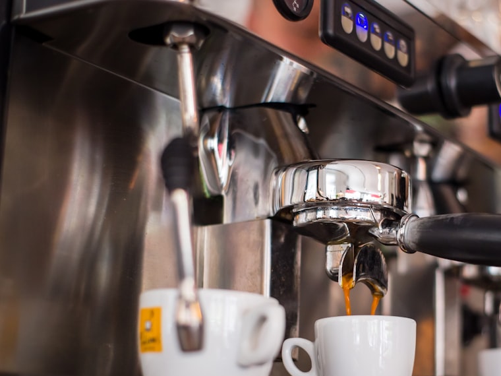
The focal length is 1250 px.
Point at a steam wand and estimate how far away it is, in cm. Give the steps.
Location: (184, 182)
Endpoints: (180, 22), (186, 349)
Span in the image = sqrt((186 - 180)**2 + (349 - 22)**2) = 327 px
Physical span ~ 19.7 cm
Distance from the camera = focal length * physical span / span in the image = 1250 * 19.7 / 327 = 75.3 cm
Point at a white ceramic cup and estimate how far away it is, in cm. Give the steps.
Location: (222, 348)
Endpoints: (140, 348), (283, 338)
Span in the image = sqrt((283 - 140)**2 + (348 - 338)**2) = 143 px
Physical span ~ 8.7 cm
Distance from the camera = focal length * physical span / span in the image = 1250 * 8.7 / 143 = 76.0 cm
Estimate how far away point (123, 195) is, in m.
0.92
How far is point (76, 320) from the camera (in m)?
0.87
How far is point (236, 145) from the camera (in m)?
0.94
